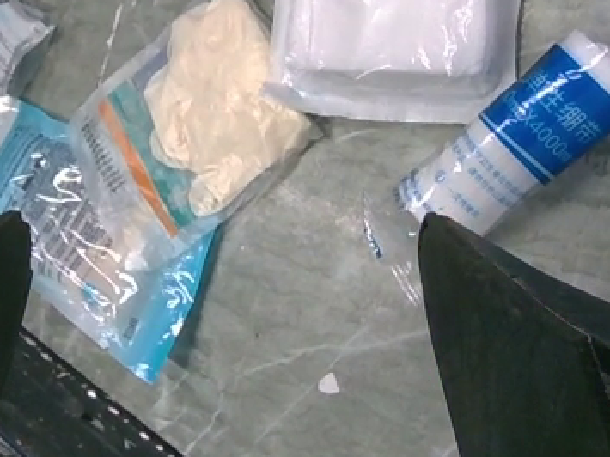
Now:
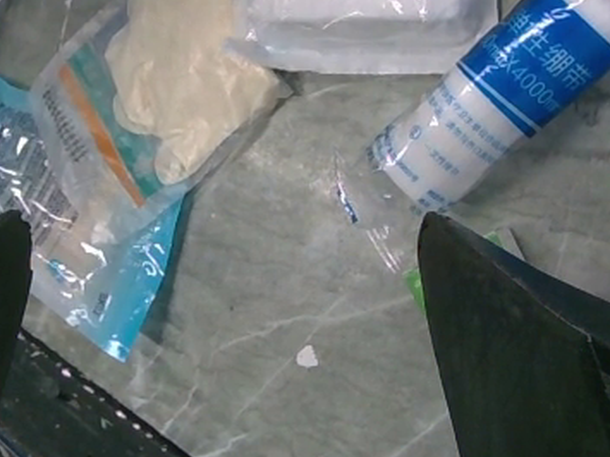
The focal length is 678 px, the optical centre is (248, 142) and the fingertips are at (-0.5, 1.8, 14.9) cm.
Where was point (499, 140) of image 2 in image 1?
[516, 186]
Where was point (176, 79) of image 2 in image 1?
[212, 118]
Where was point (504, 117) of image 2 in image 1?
[521, 166]
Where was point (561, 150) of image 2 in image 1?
[572, 197]
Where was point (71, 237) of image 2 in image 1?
[105, 264]
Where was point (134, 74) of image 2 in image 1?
[172, 112]
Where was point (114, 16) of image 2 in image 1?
[154, 56]
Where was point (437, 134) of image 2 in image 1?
[460, 179]
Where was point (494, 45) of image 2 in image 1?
[513, 100]
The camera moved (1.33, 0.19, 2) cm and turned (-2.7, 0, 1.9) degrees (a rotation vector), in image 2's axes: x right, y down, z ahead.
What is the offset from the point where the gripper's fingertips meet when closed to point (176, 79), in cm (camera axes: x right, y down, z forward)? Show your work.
Match in image 1: (212, 118)
Lens distortion: small
Without the rotation = (212, 118) rotated by (2.7, 0, -1.9) degrees = (211, 87)
Parallax in x = 211 − 176 = 35 px
Pixels from centre = 211 − 248 = -37 px
Depth = (focal length × move right − pixels from centre × move ahead) ÷ parallax = (678 × 1.33 − (-37) × 2) ÷ 35 = (901.74 − (-74)) ÷ 35 = 975.74 ÷ 35 = 27.9 cm
Right of the camera = (x − centre x) × depth ÷ focal length = (176 − 248) × 27.9 ÷ 678 = -3.0 cm
Down from the camera = (y − centre y) × depth ÷ focal length = (79 − 142) × 27.9 ÷ 678 = -2.6 cm
From the fingertips = (right, down, depth) − fingertips = (-3.0, -2.6, 27.9) − (-0.5, 1.8, 14.9) = (-2.5, -4.4, 13.0) cm
Between the fingers? no
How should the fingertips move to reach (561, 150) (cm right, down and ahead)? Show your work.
Match in image 1: (572, 197)
Lens distortion: small, but the shift is too small to rely on once the turn is undone
Estimated depth ≈ 21.3 cm
Right of the camera = (x − centre x) × depth ÷ focal length = (561 − 248) × 21.3 ÷ 678 = 9.8 cm
Down from the camera = (y − centre y) × depth ÷ focal length = (150 − 142) × 21.3 ÷ 678 = 0.3 cm
From the fingertips = (right, down, depth) − fingertips = (9.8, 0.3, 21.3) − (-0.5, 1.8, 14.9) = (10.3, -1.5, 6.4) cm
Between the fingers? no
